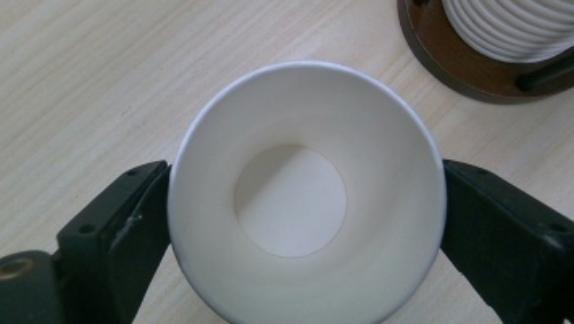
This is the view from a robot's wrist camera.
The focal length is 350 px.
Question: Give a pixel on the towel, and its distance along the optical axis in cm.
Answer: no towel in view

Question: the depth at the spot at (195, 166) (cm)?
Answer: 9.2

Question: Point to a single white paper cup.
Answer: (305, 199)

